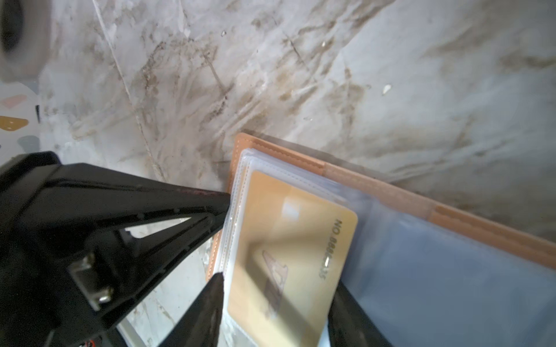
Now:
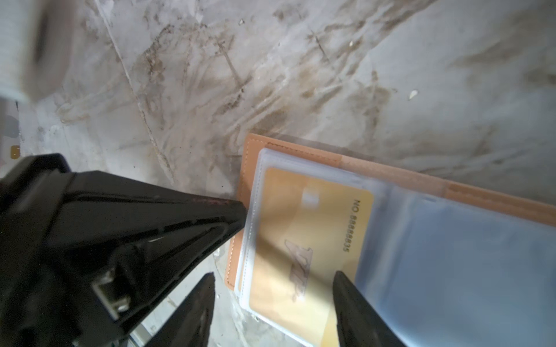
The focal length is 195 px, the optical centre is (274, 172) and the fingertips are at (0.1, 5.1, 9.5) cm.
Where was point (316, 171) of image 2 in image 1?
[299, 181]
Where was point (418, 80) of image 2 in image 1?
[391, 74]
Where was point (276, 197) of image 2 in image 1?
[258, 205]
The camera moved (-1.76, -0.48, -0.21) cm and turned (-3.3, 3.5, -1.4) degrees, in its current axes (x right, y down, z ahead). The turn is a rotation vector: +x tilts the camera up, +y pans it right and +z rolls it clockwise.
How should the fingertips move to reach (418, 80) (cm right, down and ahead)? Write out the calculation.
Same point in image 1: (391, 74)
Lens distortion: small
Corrected for the turn = (391, 74) rotated by (3.3, -3.5, 1.4) degrees = (381, 66)
Parallax in x = 381 - 418 = -37 px
Pixels from centre = 381 - 274 = 107 px
Depth = (focal length * move right - pixels from centre * move ahead) / parallax = (195 * (-1.76) - 107 * (-0.21)) / (-37) = (-343.2 - (-22.47)) / (-37) = -320.73 / (-37) = 8.7 cm
Right of the camera ≈ 6.4 cm
Down from the camera ≈ -3.8 cm
Offset = (right, down, depth) - fingertips = (6.4, -3.8, 8.7) - (0.1, 5.1, 9.5) = (6.3, -8.9, -0.8) cm
Between the fingers? no
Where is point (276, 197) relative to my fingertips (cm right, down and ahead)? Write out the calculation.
Same point in image 1: (258, 205)
Lens distortion: small
Corrected for the turn = (258, 205) rotated by (3.3, -3.5, 1.4) degrees = (245, 193)
Parallax in x = 245 - 276 = -31 px
Pixels from centre = 245 - 274 = -29 px
Depth = (focal length * move right - pixels from centre * move ahead) / parallax = (195 * (-1.76) - (-29) * (-0.21)) / (-31) = (-343.2 - 6.09) / (-31) = -349.29 / (-31) = 11.3 cm
Right of the camera = (x - centre x) * depth / focal length = (276 - 274) * 11.3 / 195 = 0.1 cm
Down from the camera = (y - centre y) * depth / focal length = (197 - 172) * 11.3 / 195 = 1.4 cm
Offset = (right, down, depth) - fingertips = (0.1, 1.4, 11.3) - (0.1, 5.1, 9.5) = (0.0, -3.7, 1.8) cm
Between the fingers? no
